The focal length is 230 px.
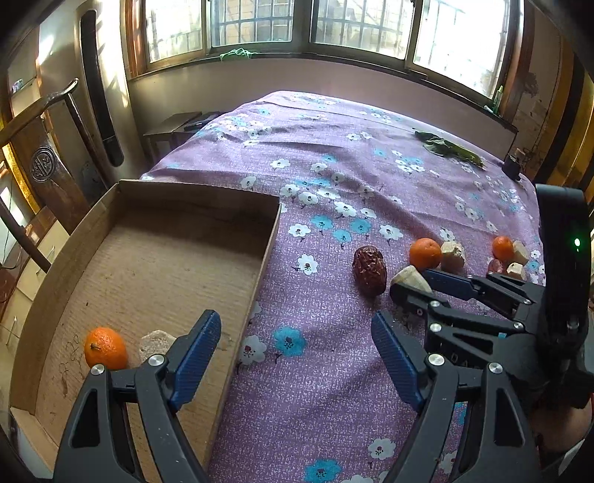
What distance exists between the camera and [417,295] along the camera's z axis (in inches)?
5.78

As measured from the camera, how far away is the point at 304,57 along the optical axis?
35.22 inches

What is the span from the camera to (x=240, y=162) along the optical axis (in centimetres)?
30.6

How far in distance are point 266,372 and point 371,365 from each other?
0.252 ft

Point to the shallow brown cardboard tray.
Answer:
(260, 268)

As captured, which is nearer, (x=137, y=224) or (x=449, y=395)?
(x=449, y=395)

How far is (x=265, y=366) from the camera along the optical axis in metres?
0.145

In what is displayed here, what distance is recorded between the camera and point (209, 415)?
0.375ft

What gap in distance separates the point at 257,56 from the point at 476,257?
4.518ft

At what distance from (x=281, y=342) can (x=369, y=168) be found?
0.261 m

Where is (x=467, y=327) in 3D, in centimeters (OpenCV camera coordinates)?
(10.1, 4.5, 10.1)

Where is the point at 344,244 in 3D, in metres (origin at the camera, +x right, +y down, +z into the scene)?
(0.047, -0.006, 0.220)

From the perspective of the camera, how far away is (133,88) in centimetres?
110.0

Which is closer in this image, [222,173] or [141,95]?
[222,173]

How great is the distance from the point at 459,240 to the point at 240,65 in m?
1.407

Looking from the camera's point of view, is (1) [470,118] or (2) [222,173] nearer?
(2) [222,173]

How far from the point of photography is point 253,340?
155 millimetres

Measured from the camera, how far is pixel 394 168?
0.318 metres
